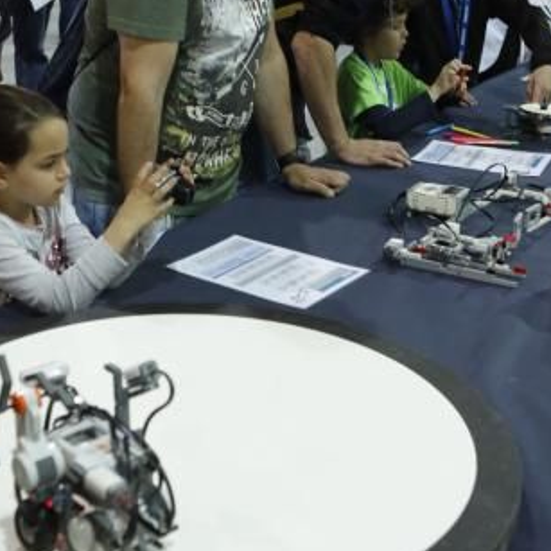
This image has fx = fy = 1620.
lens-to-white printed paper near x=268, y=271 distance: 269 cm
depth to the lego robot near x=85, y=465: 186 cm
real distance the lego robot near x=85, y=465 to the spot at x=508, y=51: 273 cm
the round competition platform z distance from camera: 201 cm
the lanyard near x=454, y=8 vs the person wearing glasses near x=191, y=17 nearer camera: The person wearing glasses
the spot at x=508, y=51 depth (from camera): 435 cm
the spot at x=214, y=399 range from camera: 218 cm
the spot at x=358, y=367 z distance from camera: 226 cm
